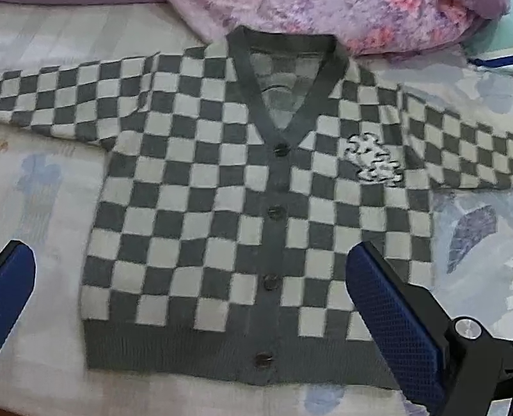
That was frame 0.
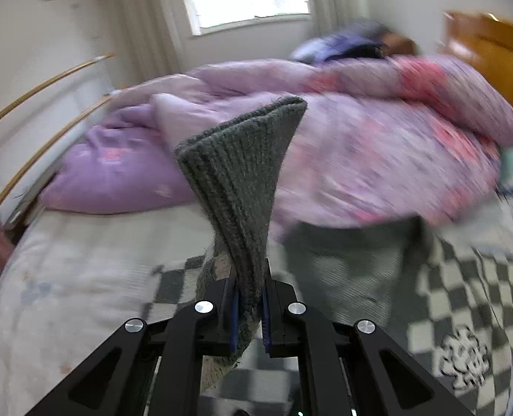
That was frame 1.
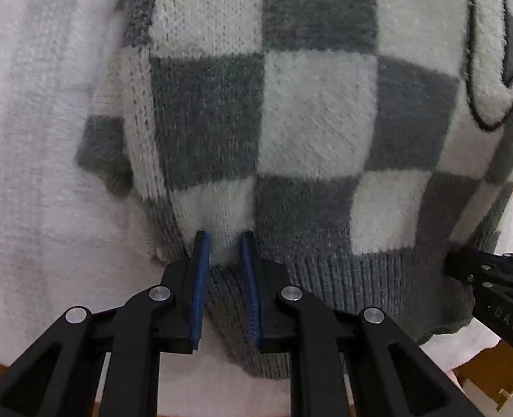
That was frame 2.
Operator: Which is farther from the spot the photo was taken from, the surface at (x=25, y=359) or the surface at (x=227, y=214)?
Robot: surface at (x=227, y=214)
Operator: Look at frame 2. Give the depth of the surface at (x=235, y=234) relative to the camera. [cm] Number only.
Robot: 13.0
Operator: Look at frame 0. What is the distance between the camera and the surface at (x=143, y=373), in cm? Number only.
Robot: 52.7
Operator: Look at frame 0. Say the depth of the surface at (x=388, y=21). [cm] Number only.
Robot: 75.2
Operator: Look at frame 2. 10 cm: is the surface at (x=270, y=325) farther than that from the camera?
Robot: No.
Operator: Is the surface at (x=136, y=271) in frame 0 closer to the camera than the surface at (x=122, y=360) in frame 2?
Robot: No.
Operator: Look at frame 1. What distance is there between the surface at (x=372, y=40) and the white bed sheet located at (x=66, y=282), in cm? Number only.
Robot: 222.1
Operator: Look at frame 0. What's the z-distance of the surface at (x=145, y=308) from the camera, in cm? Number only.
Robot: 55.8
